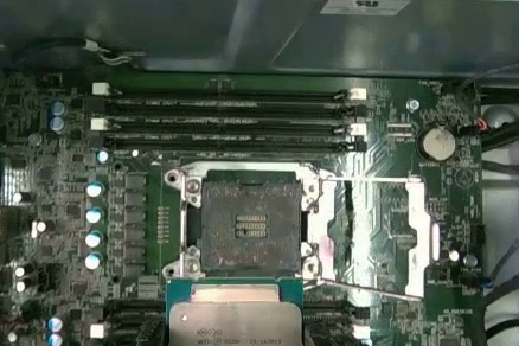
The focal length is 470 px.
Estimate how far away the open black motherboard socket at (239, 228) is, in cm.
27.8
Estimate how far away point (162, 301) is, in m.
0.28
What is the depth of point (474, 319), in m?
0.28
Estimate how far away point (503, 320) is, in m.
0.30
